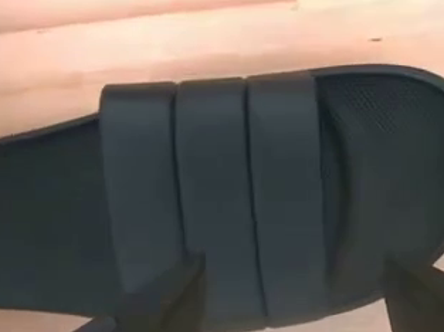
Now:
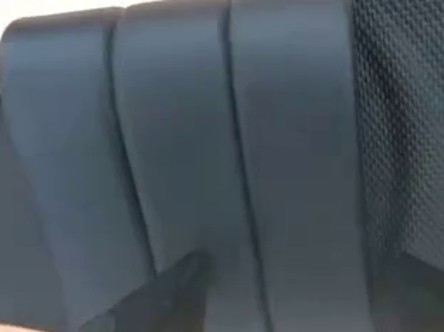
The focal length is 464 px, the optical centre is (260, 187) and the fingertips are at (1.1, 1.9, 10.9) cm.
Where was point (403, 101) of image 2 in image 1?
[347, 149]
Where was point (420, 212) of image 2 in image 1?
[357, 218]
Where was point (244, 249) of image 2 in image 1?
[248, 240]
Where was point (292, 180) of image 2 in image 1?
[282, 196]
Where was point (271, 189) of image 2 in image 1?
[269, 201]
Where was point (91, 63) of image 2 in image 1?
[161, 121]
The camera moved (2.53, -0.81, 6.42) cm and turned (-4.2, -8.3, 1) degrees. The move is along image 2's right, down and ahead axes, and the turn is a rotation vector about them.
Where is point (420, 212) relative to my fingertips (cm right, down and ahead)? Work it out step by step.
In image 1: (357, 218)
Lens distortion: small
Without the rotation = (357, 218) rotated by (4.2, 8.3, -1) degrees = (430, 182)
Parallax in y = 182 - 212 = -30 px
Pixels from centre = 182 - 187 = -5 px
Depth = (focal length * move down - pixels from centre * move ahead) / parallax = (464 * (-0.81) - (-5) * 6.42) / (-30) = (-375.84 - (-32.1)) / (-30) = -343.74 / (-30) = 11.5 cm
Right of the camera = (x - centre x) * depth / focal length = (420 - 260) * 11.5 / 464 = 4.0 cm
Down from the camera = (y - centre y) * depth / focal length = (212 - 187) * 11.5 / 464 = 0.6 cm
From the fingertips = (right, down, depth) - fingertips = (4.0, 0.6, 11.5) - (1.1, 1.9, 10.9) = (2.9, -1.3, 0.6) cm
Between the fingers? maybe
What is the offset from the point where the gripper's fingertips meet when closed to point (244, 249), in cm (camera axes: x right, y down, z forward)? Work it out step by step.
In image 1: (248, 240)
Lens distortion: small
Without the rotation = (248, 240) rotated by (4.2, 8.3, -1) degrees = (316, 206)
Parallax in x = 316 - 244 = 72 px
Pixels from centre = 316 - 260 = 56 px
Depth = (focal length * move right - pixels from centre * move ahead) / parallax = (464 * 2.53 - 56 * 6.42) / 72 = (1173.92 - 359.52) / 72 = 814.4 / 72 = 11.3 cm
Right of the camera = (x - centre x) * depth / focal length = (244 - 260) * 11.3 / 464 = -0.4 cm
Down from the camera = (y - centre y) * depth / focal length = (249 - 187) * 11.3 / 464 = 1.5 cm
From the fingertips = (right, down, depth) - fingertips = (-0.4, 1.5, 11.3) - (1.1, 1.9, 10.9) = (-1.5, -0.4, 0.4) cm
Between the fingers? yes
